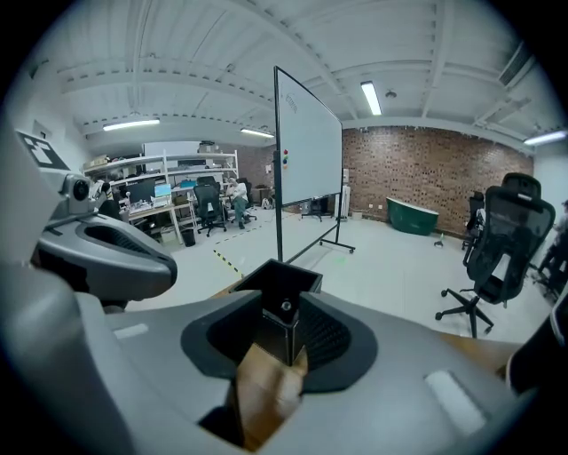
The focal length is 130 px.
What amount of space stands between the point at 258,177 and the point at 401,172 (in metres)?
4.836

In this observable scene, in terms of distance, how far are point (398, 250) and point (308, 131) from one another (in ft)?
7.096

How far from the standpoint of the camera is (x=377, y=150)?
271.7 cm

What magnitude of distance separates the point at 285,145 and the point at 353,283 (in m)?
1.403

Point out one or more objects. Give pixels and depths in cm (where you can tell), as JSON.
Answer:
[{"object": "pen", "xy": [286, 307]}, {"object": "wheeled whiteboard", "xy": [307, 143], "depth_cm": 89.0}, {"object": "brick wall", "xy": [417, 168]}]

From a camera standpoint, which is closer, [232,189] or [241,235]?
[241,235]

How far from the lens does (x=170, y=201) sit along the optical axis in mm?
2110

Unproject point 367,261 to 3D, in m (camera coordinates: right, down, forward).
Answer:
(1.119, 0.471, 1.576)

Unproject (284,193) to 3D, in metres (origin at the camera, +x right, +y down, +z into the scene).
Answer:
(0.007, -0.199, 0.798)

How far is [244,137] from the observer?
4.094 meters

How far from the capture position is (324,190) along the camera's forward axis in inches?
48.72

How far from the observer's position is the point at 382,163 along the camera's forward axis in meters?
2.723

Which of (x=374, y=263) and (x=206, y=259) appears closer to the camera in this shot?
(x=374, y=263)

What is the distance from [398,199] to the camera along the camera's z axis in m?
2.682

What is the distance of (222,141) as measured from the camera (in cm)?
368.2

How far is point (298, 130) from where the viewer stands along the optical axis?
783 mm

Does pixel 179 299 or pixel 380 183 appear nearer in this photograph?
pixel 179 299

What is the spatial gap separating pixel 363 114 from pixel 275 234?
383.9 centimetres
